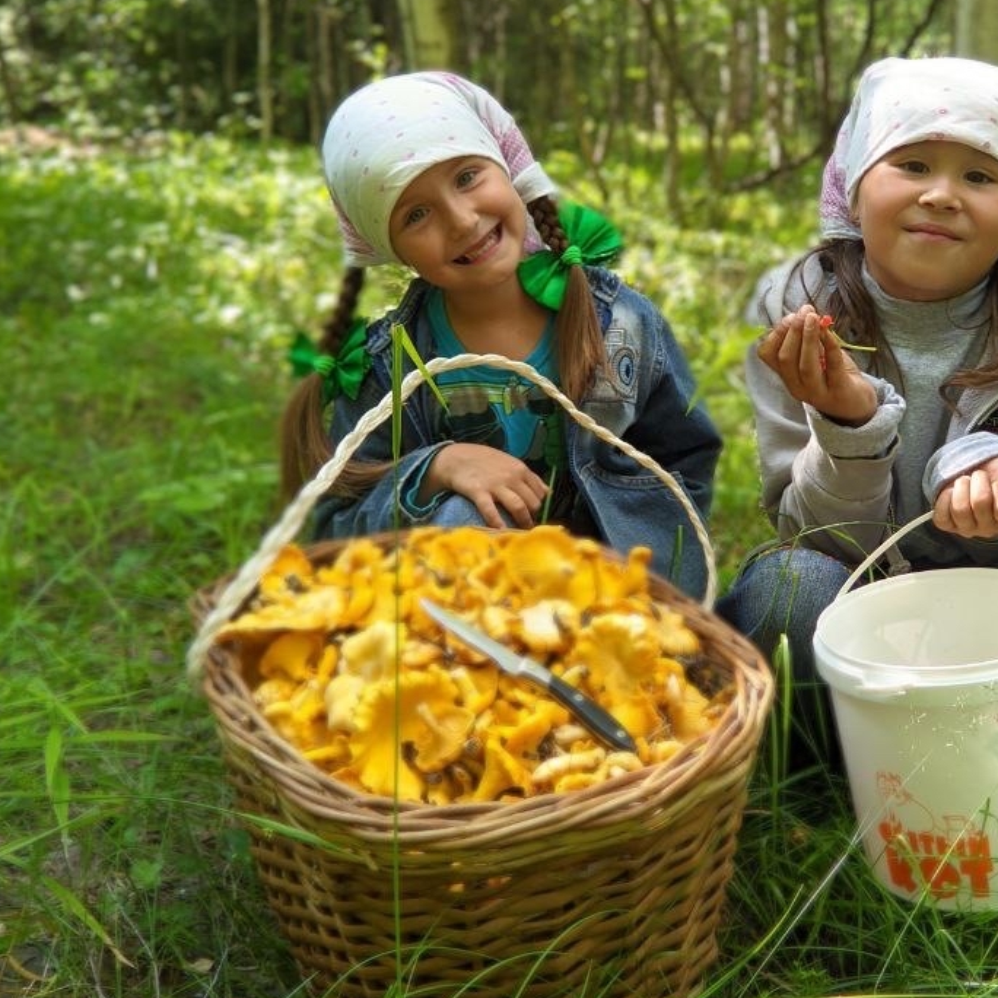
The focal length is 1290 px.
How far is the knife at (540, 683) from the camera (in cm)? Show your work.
Opposite edges: (421, 599), (635, 748)
Actual span parallel to the image plane ~ 30.6 cm
Span in pixels = sqrt((635 - 421)**2 + (748 - 599)**2) = 261 px
Depth = focal length * actual span / span in pixels = 1290 * 30.6 / 261 = 151.2 cm
